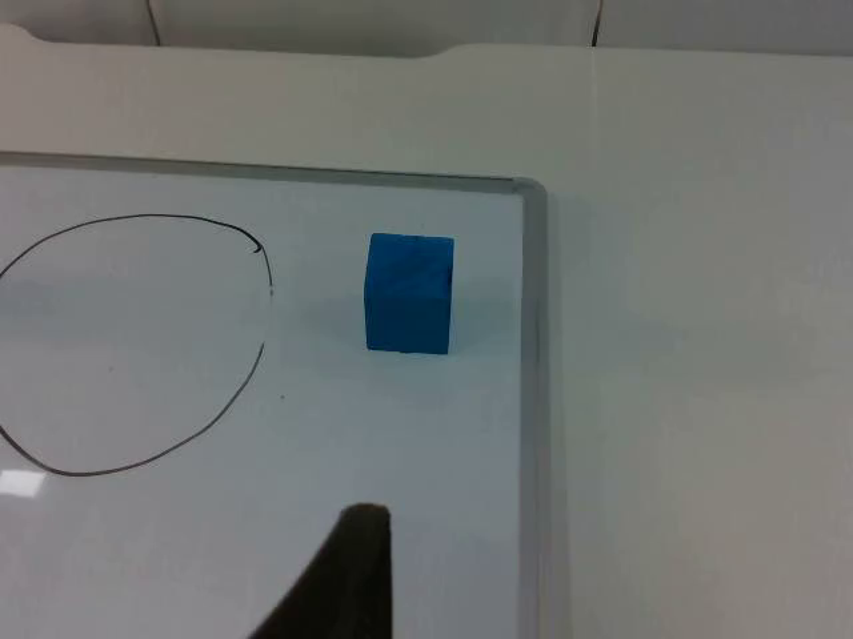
### Longest side of the blue cube — how long? Round it. Answer in a sentence.
I'd put the blue cube at 0.07 meters.

### How broad is the blue cube? Round it. Tell me briefly.
Just about 0.05 meters.

### From where this photo was taken, how far away is the blue cube? Round it. Tell me briefly.
Depth: 0.44 meters.

